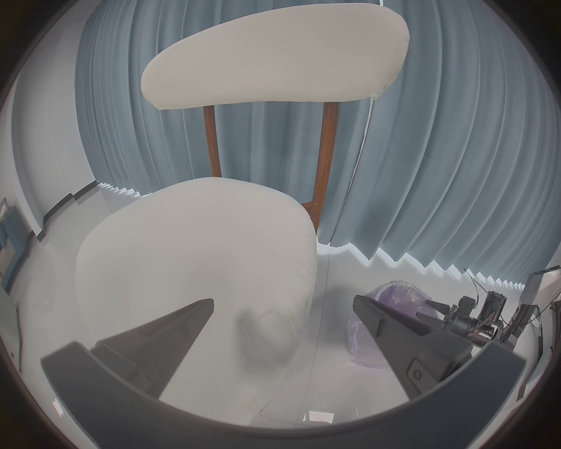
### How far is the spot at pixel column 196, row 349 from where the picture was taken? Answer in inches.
Roughly 3.5 inches.

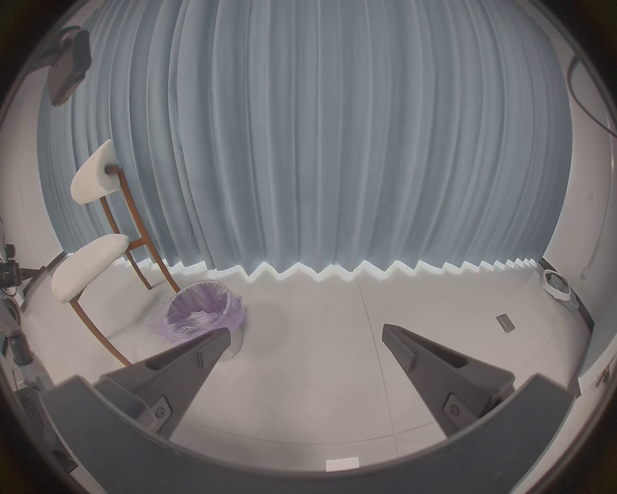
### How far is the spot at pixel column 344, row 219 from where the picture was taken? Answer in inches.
Roughly 30.9 inches.

